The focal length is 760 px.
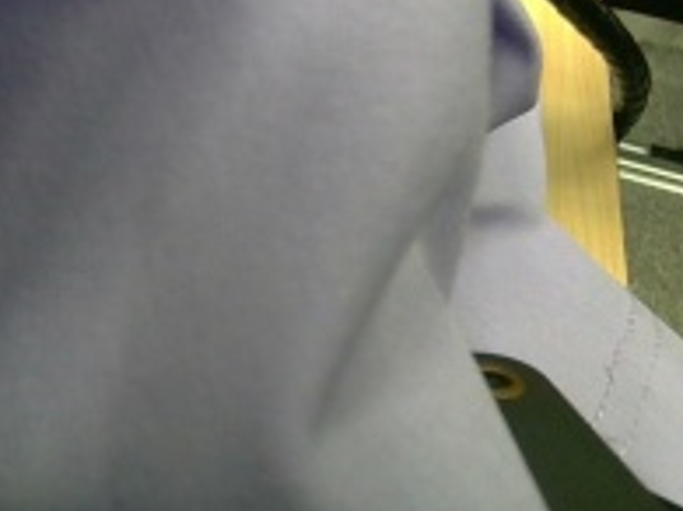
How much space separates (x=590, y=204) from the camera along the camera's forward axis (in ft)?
0.952

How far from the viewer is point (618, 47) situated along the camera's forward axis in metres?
0.334

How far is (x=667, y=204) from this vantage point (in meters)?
1.382

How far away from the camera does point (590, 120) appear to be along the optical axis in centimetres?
31.8

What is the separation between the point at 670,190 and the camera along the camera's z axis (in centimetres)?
140.2

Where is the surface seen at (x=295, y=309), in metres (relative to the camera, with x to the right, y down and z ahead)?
(-0.004, 0.004, 0.061)

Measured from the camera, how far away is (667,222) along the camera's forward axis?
1.359 m

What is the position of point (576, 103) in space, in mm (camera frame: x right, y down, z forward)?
(91, -61, 321)

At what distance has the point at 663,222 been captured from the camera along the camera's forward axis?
1357 millimetres

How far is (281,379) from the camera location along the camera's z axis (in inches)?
2.39

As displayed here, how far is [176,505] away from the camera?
0.060 m
